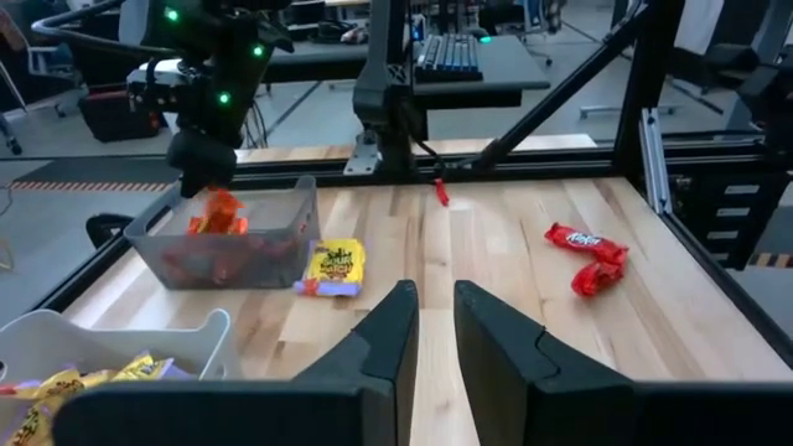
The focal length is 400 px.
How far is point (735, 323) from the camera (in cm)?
36.9
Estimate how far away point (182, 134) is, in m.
0.374
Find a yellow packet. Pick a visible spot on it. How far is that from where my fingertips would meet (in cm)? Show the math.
Where the fingertips would meet: pixel (437, 296), depth ≈ 11.0 cm
Yellow packet: pixel (337, 259), depth ≈ 47.1 cm
Forward = object depth - fingertip depth = 47.1 - 11.0 = 36.1 cm
Right of the fingertips ≈ -8.3 cm
Down from the fingertips ≈ 2.0 cm
Straight-line distance = √(forward² + right² + down²) = √(36.1² + (-8.3)² + 2.0²) = 37.1 cm
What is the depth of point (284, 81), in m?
0.973
